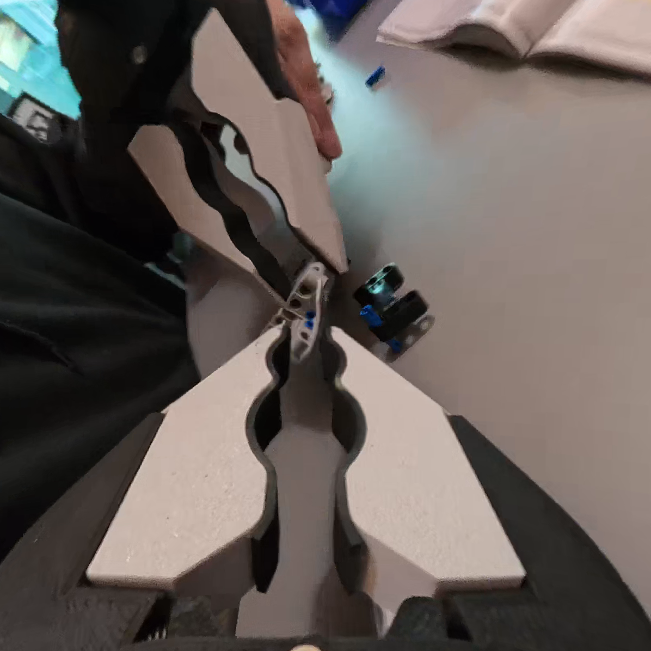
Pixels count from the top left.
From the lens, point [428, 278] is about 0.194 meters away.
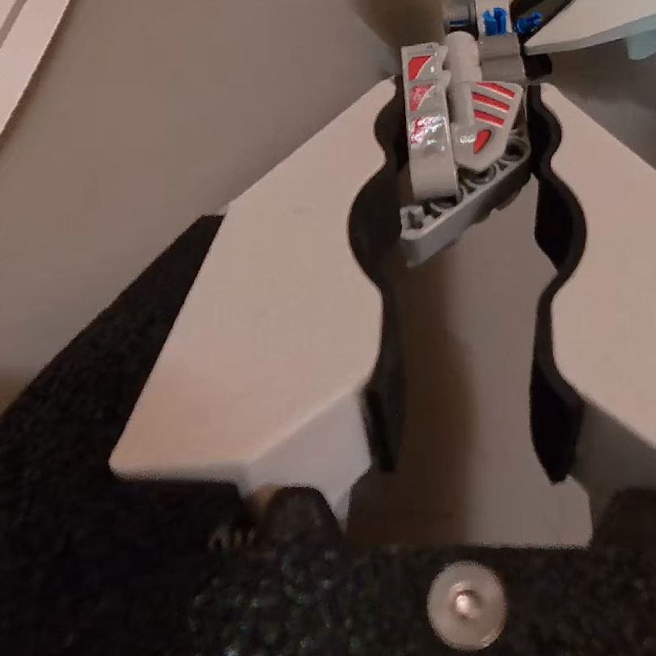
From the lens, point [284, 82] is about 0.155 meters away.
